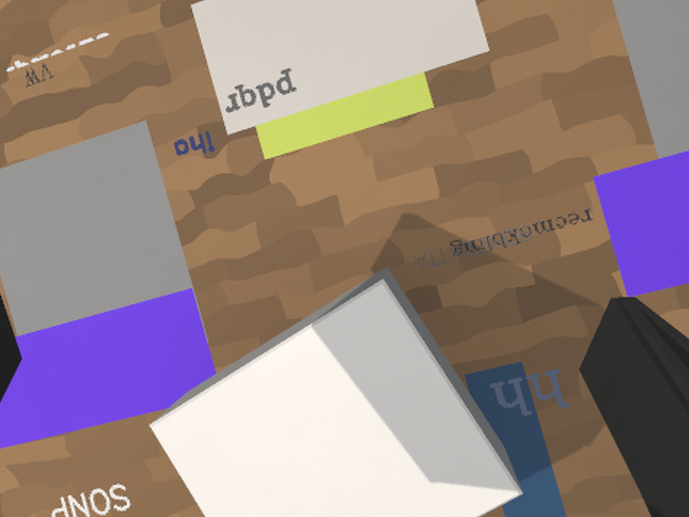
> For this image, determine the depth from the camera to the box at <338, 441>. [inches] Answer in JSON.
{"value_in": 6.2}
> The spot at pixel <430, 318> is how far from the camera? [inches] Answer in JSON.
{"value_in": 7.2}
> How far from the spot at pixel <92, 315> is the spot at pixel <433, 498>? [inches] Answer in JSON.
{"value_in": 4.7}
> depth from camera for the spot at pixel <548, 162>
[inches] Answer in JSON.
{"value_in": 6.8}
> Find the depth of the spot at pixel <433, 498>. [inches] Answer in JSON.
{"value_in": 6.1}
